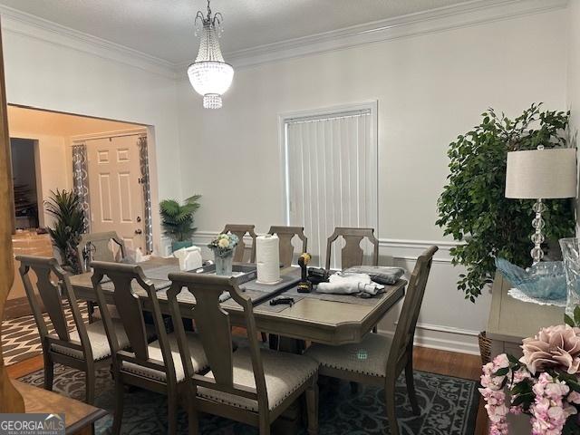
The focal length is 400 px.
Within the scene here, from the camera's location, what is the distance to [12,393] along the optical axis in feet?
2.31

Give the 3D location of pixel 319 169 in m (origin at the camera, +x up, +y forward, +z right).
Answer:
(0.48, 4.02, 0.30)

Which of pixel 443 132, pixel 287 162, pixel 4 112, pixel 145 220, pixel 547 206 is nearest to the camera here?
pixel 4 112

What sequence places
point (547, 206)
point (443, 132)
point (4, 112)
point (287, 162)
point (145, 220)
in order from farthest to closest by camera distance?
point (145, 220) → point (287, 162) → point (443, 132) → point (547, 206) → point (4, 112)

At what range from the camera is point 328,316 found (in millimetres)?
1994

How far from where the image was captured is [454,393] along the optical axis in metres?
2.71

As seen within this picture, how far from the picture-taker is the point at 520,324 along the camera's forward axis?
1.53m

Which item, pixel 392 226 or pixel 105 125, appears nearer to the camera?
pixel 392 226

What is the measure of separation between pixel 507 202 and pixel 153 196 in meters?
3.63

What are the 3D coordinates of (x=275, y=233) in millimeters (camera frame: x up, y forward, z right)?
(-147, 3703, -130)

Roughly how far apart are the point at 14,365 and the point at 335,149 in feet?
11.1

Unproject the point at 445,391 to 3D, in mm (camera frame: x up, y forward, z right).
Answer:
(-1192, 2752, 1067)

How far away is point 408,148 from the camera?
11.7 ft

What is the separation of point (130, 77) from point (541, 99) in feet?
12.7

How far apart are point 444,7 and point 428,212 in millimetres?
1696

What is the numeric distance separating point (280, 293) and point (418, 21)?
2625 millimetres

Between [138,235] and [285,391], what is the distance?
3.89m

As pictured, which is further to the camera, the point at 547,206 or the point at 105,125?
the point at 105,125

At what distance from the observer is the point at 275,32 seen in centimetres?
375

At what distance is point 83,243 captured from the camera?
11.2 feet

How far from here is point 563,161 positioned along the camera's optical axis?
206cm

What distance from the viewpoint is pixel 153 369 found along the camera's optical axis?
215cm

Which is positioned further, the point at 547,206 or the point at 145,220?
the point at 145,220
